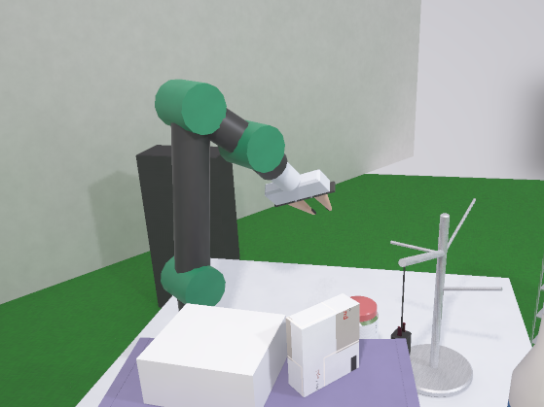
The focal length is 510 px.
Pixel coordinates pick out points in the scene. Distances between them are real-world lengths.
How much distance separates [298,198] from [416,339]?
0.369 m

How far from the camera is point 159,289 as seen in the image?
2.858 m

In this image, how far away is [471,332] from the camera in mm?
1011

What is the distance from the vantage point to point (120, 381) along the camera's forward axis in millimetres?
605

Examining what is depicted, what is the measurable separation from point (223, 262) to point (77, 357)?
1.495 metres

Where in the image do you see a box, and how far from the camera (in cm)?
[322, 343], 54.7 cm

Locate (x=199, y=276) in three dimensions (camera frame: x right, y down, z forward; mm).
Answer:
(-117, 120, 860)

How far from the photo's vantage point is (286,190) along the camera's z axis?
95.3cm

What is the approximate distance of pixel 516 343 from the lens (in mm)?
967

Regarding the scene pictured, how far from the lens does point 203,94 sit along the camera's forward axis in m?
0.784

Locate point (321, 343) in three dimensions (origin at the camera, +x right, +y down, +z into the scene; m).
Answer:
(0.053, 0.150, 0.546)

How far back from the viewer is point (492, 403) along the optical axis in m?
0.821

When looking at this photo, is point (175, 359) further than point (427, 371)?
No

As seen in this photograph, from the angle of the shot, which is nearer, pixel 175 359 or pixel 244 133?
pixel 175 359

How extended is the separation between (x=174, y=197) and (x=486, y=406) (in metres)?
0.617

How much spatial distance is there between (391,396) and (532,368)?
0.183 meters

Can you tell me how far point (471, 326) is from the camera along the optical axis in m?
1.030

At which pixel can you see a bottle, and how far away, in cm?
(542, 390), 56.8 cm
